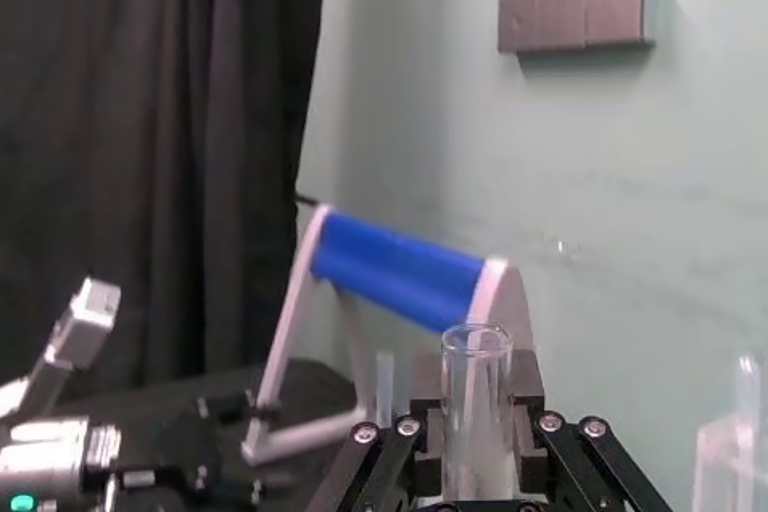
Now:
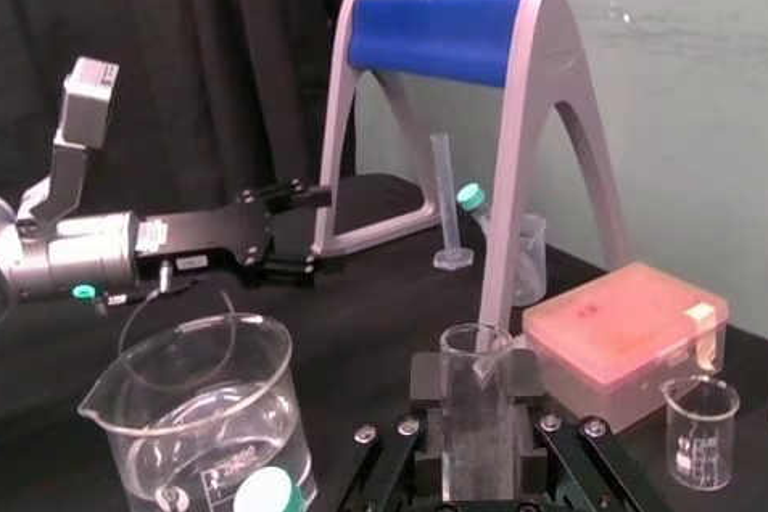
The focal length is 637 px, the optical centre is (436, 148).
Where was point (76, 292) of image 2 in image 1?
[14, 503]
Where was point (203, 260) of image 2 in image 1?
[150, 476]
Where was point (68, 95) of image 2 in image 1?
[73, 320]
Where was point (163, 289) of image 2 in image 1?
[107, 509]
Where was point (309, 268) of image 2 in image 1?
[255, 496]
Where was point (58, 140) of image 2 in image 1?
[49, 357]
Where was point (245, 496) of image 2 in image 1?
out of view
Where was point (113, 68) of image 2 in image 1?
[113, 293]
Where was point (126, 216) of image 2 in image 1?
[83, 424]
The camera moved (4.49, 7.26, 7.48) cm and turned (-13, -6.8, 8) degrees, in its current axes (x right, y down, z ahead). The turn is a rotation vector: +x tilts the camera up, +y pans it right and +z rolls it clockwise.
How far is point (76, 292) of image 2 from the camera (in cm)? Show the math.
In image 1: (14, 503)
Lens distortion: small
With the camera's turn undone = (14, 503) rotated by (13, 6.8, -8) degrees = (183, 358)
Parallax in x = 183 - 76 = 107 px
Pixels from centre = 183 - 436 = -253 px
Depth = (focal length · move right - pixels from centre · move ahead) / parallax = (637 · 4.49 - (-253) · 7.48) / 107 = (2860.13 - (-1892.44)) / 107 = 4752.57 / 107 = 44.4 cm
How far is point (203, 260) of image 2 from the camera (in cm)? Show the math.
In image 1: (150, 476)
Lens distortion: small
With the camera's turn undone = (150, 476) rotated by (13, 6.8, -8) degrees = (289, 327)
Parallax in x = 289 - 203 = 86 px
Pixels from centre = 289 - 436 = -147 px
Depth = (focal length · move right - pixels from centre · move ahead) / parallax = (637 · 4.49 - (-147) · 7.48) / 86 = (2860.13 - (-1099.56)) / 86 = 3959.69 / 86 = 46.0 cm
